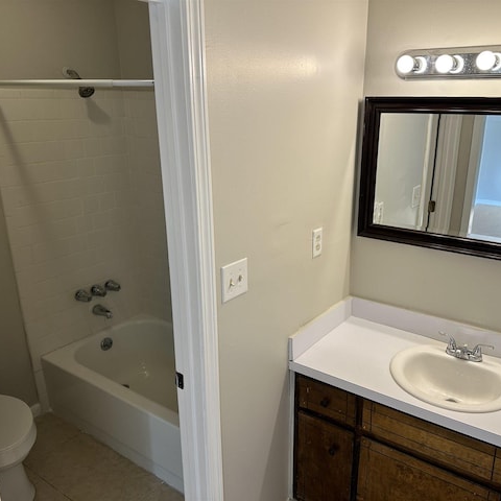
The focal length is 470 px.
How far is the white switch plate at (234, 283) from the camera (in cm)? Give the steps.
Endpoints: (246, 258), (222, 302)
Real size ≈ 15.5 cm
Apparent size = √((246 - 222)² + (302 - 258)²) = 50 px
Depth = focal length × real size / apparent size = 470 × 15.5 / 50 = 145.7 cm
